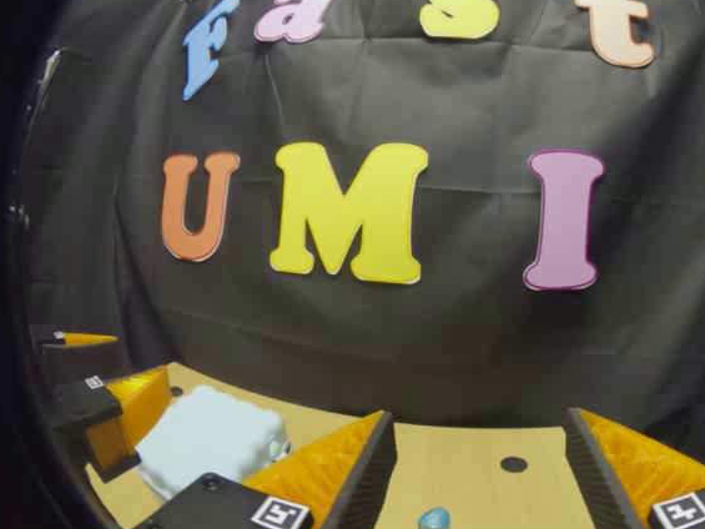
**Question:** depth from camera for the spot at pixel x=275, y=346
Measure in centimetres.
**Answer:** Around 93.9 cm.

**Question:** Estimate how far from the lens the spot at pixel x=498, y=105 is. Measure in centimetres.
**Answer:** Its depth is about 73.9 cm.

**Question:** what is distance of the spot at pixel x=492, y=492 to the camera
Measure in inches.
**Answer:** Its depth is about 23.7 in.

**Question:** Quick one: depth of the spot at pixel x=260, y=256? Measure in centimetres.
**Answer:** Around 92.9 cm.

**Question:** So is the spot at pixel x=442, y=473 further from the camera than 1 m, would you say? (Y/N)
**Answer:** N

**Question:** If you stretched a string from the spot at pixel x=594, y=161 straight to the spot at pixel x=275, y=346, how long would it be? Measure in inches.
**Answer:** Looks like 34.7 in.

